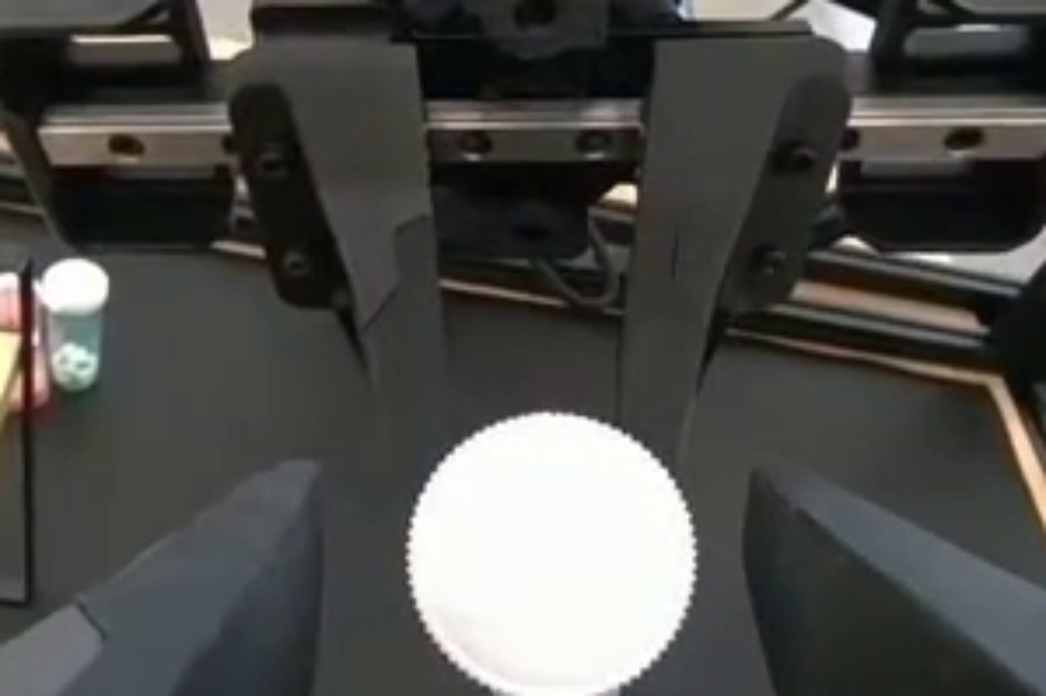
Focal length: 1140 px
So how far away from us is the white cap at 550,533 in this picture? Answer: 10.1 cm
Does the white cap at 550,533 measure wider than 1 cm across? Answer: yes
